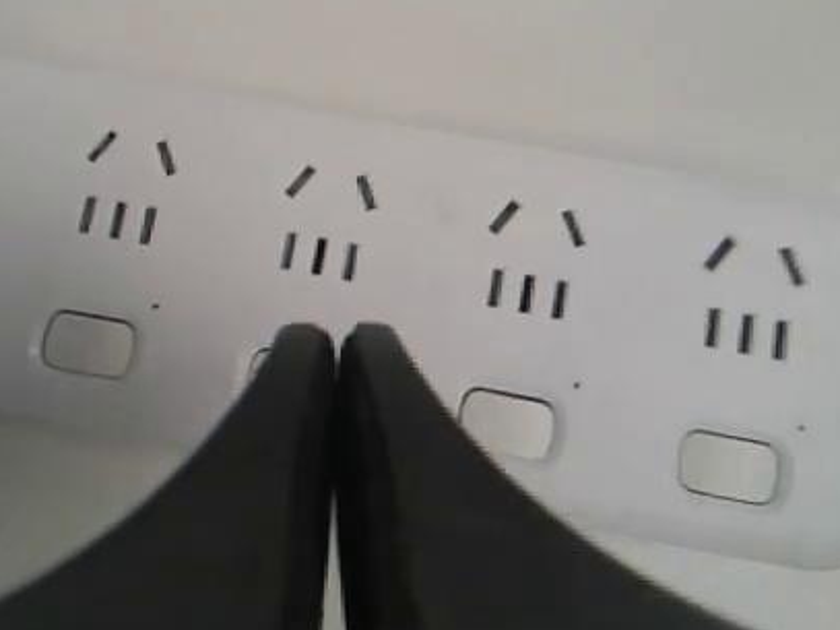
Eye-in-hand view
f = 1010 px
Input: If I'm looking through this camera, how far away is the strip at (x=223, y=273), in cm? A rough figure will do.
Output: about 21 cm
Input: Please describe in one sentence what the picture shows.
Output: The picture shows a white panel with four groups of electrical socket slots and a button beneath each visible group, partly covered by dark gripper fingers in the foreground.
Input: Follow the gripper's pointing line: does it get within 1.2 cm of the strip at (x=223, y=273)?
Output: no
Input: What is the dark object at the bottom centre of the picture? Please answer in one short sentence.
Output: It is the pair of fingers of a gripper.
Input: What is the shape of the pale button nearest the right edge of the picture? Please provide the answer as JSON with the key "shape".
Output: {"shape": "rounded rectangle"}
